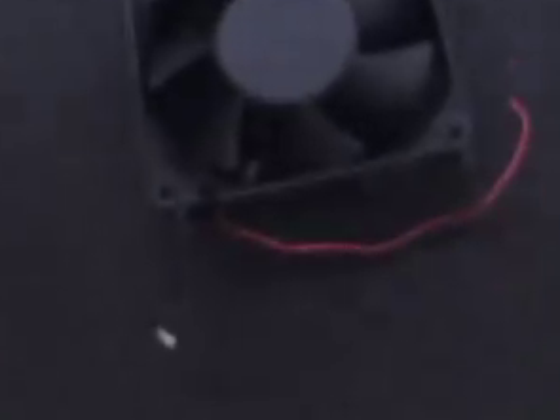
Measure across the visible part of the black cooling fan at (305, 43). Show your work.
Real span ~ 9.3 cm
Edges: (141, 82), (436, 13)
Span in the image = sqrt((436 - 141)**2 + (82 - 13)**2) = 303 px
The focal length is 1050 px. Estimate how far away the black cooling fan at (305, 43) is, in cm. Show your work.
Depth = focal length * real span / span in the image = 1050 * 9.3 / 303 = 32.2 cm
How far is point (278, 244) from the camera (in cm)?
31.7
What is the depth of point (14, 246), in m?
0.33
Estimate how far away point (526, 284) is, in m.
0.31
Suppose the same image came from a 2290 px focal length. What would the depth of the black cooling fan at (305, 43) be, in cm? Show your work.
Depth = focal length * real span / span in the image = 2290 * 9.3 / 303 = 70.3 cm
